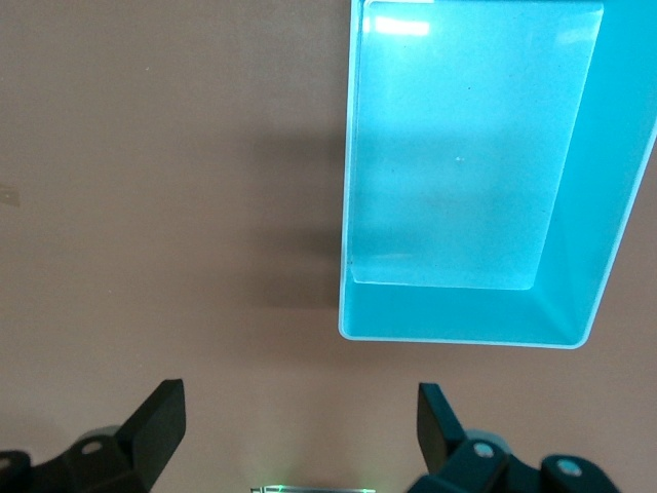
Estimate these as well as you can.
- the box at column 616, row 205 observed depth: 34.1 cm
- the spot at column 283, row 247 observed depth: 46.1 cm
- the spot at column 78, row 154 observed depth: 42.8 cm
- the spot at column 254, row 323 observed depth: 50.1 cm
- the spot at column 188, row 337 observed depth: 51.4 cm
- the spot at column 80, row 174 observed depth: 43.7 cm
